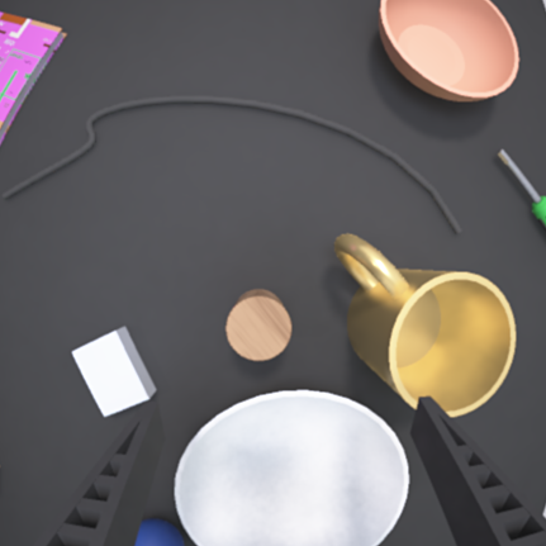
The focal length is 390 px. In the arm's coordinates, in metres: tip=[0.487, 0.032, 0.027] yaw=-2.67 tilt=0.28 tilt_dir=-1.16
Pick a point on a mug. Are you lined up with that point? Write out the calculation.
Mug: at (435, 335)
Where the gripper would land: (275, 345)
Gap right in the picture ≈ 0.107 m
Gap up in the picture ≈ 0.005 m
Picture right, in the arm's axes = (cos(yaw), sin(yaw)) = (cos(-2.67), sin(-2.67)) = (-0.891, -0.454)
Picture up, in the arm's axes = (-sin(yaw), cos(yaw)) = (0.454, -0.891)
Move = gap right × picture right + gap up × picture up = 0.107 × (-0.891, -0.454) + 0.005 × (0.454, -0.891) = (-0.093, -0.053) m
Target = tip + move = (0.487, 0.032) + (-0.093, -0.053) = (0.394, -0.021) m
Length of the move = √((-0.093)² + (-0.053)²) = 0.107 m
Lined up (within 0.02 m)? 0.107 ≥ 0.02, so no
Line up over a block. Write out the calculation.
Block: at (114, 371)
Where the gripper would land: (275, 345)
Gap right in the picture ≈ -0.100 m
Gap up in the picture ≈ -0.013 m
Picture right, in the arm's axes = (cos(yaw), sin(yaw)) = (cos(-2.67), sin(-2.67)) = (-0.891, -0.454)
Picture up, in the arm's axes = (-sin(yaw), cos(yaw)) = (0.454, -0.891)
Move = gap right × picture right + gap up × picture up = -0.100 × (-0.891, -0.454) + (-0.013) × (0.454, -0.891) = (0.083, 0.057) m
Target = tip + move = (0.487, 0.032) + (0.083, 0.057) = (0.570, 0.089) m
Length of the move = √(0.083² + 0.057²) = 0.101 m
Lined up before the move (within 0.02 m)? 0.101 ≥ 0.02, so no
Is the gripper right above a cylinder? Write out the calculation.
Cylinder: at (259, 326)
Where the gripper would land: (275, 345)
Gap right in the picture ≈ -0.010 m
Gap up in the picture ≈ 0.022 m
Picture right, in the arm's axes = (cos(yaw), sin(yaw)) = (cos(-2.67), sin(-2.67)) = (-0.891, -0.454)
Picture up, in the arm's axes = (-sin(yaw), cos(yaw)) = (0.454, -0.891)
Move = gap right × picture right + gap up × picture up = -0.010 × (-0.891, -0.454) + 0.022 × (0.454, -0.891) = (0.019, -0.015) m
Target = tip + move = (0.487, 0.032) + (0.019, -0.015) = (0.506, 0.017) m
Length of the move = √(0.019² + (-0.015)²) = 0.024 m
Lined up (within 0.02 m)? 0.024 ≥ 0.02, so no
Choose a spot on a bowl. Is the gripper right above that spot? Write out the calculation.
Bowl: at (292, 485)
Where the gripper would land: (275, 345)
Gap right in the picture ≈ 0.011 m
Gap up in the picture ≈ -0.101 m
Picture right, in the arm's axes = (cos(yaw), sin(yaw)) = (cos(-2.67), sin(-2.67)) = (-0.891, -0.454)
Picture up, in the arm's axes = (-sin(yaw), cos(yaw)) = (0.454, -0.891)
Move = gap right × picture right + gap up × picture up = 0.011 × (-0.891, -0.454) + (-0.101) × (0.454, -0.891) = (-0.056, 0.085) m
Target = tip + move = (0.487, 0.032) + (-0.056, 0.085) = (0.431, 0.117) m
Length of the move = √((-0.056)² + 0.085²) = 0.102 m
Lined up (within 0.02 m)? 0.102 ≥ 0.02, so no
